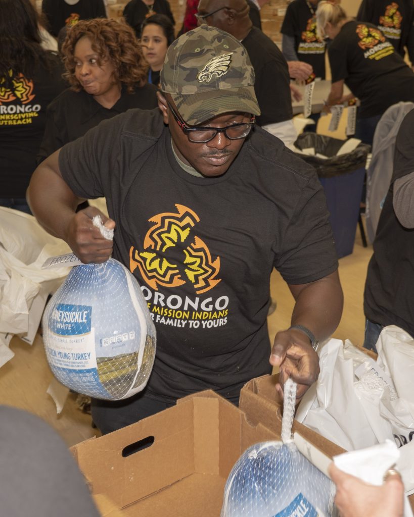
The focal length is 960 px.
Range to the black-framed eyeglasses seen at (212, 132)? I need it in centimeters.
205.9 centimeters

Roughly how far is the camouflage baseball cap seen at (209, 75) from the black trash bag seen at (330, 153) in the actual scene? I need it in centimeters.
316.7 centimeters

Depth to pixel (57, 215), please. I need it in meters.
2.221 meters

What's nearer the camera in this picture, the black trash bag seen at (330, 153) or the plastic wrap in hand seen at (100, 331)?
the plastic wrap in hand

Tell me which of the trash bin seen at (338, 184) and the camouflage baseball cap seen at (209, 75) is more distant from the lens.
the trash bin

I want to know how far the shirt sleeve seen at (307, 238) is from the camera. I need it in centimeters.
213.1 centimeters

